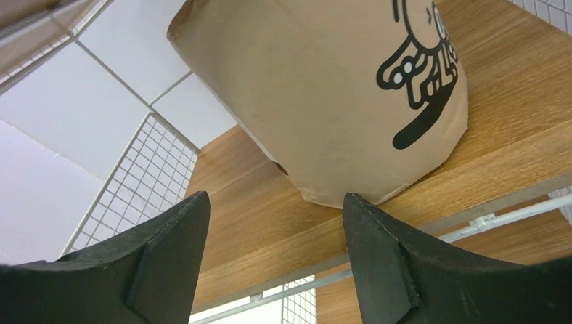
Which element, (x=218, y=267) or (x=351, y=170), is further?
(x=218, y=267)

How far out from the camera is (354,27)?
0.102 m

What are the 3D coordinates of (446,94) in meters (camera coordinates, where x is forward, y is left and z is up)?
(0.130, -0.066, 0.028)

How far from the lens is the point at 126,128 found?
1.570ft

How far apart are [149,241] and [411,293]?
0.224 feet

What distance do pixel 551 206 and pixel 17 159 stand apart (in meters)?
0.691

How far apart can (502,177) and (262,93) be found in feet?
0.328

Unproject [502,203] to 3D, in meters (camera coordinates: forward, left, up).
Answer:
(0.123, -0.084, -0.016)

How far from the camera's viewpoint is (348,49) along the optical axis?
105mm

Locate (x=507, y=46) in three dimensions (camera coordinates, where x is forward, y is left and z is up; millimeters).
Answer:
(165, -117, 61)

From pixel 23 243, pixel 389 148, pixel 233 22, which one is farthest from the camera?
pixel 23 243

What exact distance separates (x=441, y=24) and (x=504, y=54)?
0.060 m

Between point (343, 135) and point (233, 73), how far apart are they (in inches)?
1.93

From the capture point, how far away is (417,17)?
112mm

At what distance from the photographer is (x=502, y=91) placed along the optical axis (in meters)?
0.150

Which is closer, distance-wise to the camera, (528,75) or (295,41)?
(295,41)

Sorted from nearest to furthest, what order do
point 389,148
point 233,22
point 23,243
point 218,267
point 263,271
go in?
point 233,22 < point 389,148 < point 263,271 < point 218,267 < point 23,243

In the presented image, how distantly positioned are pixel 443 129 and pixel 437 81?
0.073 ft

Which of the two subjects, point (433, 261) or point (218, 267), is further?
point (218, 267)

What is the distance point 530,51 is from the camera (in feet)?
0.504

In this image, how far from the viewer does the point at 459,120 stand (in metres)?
0.140

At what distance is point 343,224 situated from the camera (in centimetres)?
15.2

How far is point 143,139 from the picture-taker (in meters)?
0.293
